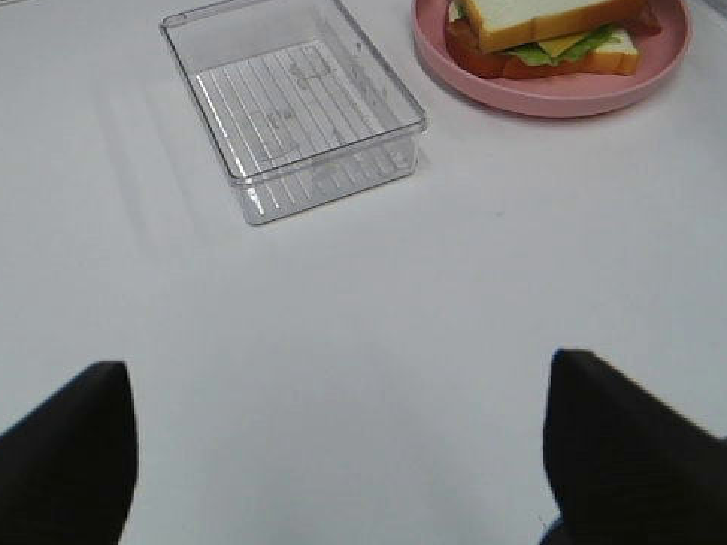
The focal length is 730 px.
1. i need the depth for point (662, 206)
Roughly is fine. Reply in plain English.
Approximately 485 mm.
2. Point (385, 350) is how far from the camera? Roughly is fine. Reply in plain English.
Close to 419 mm.
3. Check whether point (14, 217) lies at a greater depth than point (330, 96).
No
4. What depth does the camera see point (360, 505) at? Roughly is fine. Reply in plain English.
That's 368 mm.
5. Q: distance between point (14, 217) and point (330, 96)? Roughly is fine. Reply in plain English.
They're about 239 mm apart.
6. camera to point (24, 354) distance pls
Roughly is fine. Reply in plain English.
Close to 418 mm.
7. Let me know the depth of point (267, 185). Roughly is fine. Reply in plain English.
Roughly 454 mm.
